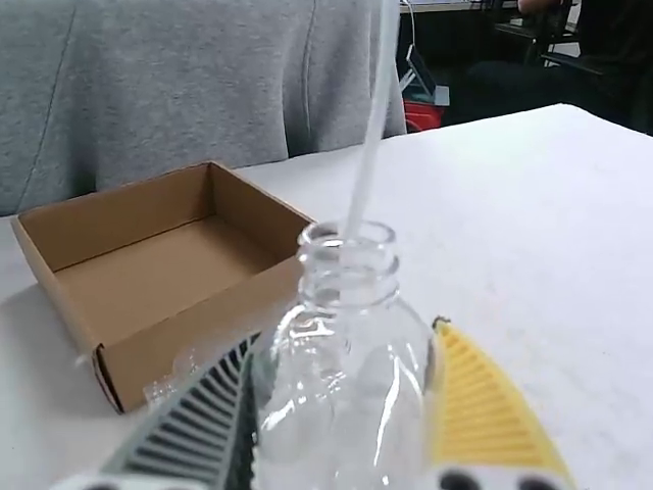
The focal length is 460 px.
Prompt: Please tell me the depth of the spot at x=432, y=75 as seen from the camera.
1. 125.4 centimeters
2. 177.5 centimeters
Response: 2

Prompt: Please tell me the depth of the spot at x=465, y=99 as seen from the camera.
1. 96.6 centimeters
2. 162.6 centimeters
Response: 2

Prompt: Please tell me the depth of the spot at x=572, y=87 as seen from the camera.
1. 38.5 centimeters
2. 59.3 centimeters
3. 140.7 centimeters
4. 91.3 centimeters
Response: 3

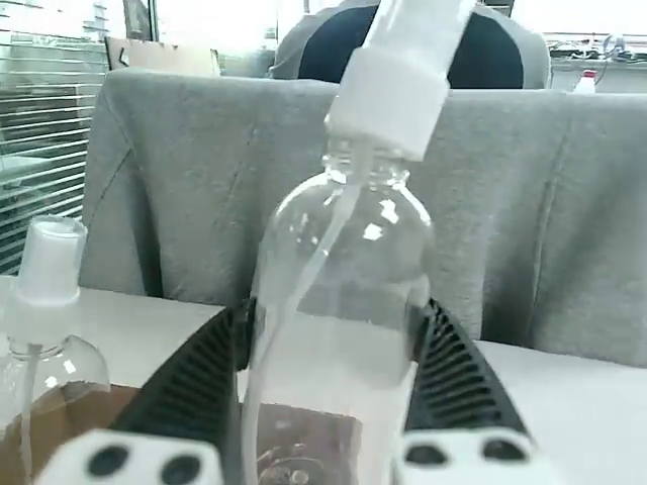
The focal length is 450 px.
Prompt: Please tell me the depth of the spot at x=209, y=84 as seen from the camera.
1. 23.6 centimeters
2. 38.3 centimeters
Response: 2

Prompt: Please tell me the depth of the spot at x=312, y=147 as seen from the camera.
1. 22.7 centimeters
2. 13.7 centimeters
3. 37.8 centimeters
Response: 3

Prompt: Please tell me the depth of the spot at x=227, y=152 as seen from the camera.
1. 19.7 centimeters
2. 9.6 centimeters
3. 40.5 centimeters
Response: 3

